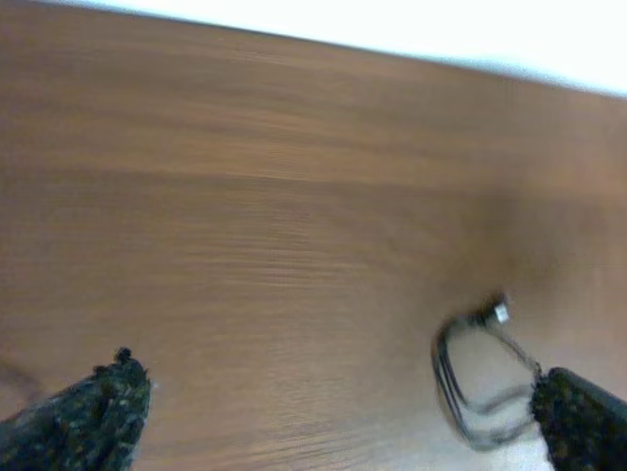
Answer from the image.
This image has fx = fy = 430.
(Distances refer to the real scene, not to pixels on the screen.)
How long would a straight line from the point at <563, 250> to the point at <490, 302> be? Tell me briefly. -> Just about 12.1 cm.
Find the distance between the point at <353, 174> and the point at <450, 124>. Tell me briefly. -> approx 13.2 cm
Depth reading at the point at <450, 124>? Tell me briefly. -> Looks like 46.5 cm.
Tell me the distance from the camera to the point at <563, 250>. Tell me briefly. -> 47.6 cm, roughly.
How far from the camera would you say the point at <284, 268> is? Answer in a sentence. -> I'd say 40.6 cm.
